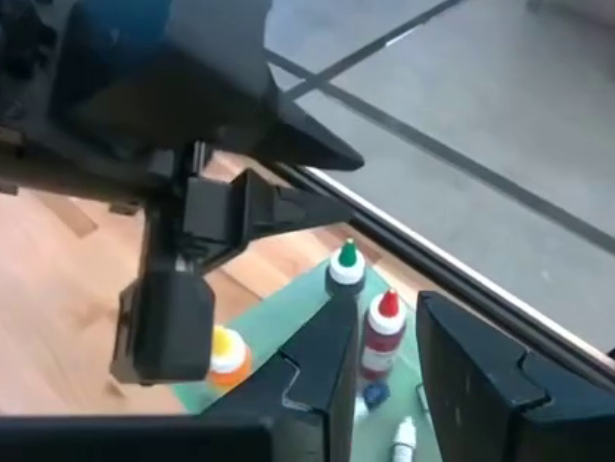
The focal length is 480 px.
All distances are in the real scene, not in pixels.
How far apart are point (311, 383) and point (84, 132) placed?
12.4 cm

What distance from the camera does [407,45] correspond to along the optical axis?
2470mm

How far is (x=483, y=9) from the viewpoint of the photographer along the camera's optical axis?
2736mm

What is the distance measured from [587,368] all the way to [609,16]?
119.84 inches

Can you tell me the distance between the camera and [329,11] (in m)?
2.68

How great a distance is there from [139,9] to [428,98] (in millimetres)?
2201

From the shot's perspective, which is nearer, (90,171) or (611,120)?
(90,171)

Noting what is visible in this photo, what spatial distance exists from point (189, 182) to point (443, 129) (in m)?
2.00

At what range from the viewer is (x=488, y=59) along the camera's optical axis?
7.822ft

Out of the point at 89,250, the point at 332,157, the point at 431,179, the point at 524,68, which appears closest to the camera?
the point at 332,157

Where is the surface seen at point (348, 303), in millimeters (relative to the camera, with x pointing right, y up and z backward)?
(9, -15, -100)

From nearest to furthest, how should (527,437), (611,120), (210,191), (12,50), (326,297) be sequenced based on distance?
(527,437)
(12,50)
(210,191)
(326,297)
(611,120)

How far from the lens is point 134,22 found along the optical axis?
12.3 cm

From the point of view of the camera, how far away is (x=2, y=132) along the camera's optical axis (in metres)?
0.14

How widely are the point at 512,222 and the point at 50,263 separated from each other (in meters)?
1.56

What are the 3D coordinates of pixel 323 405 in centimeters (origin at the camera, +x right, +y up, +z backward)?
(0.2, -2.2, -6.0)

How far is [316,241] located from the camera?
1.713 ft

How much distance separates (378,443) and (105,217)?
369mm

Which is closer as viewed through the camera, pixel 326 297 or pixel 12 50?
pixel 12 50

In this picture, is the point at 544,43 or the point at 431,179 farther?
the point at 544,43

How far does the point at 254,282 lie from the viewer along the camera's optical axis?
1.601 feet

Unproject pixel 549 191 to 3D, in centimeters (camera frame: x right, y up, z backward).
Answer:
(94.6, 15.6, -179.1)

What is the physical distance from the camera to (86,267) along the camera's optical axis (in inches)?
19.67
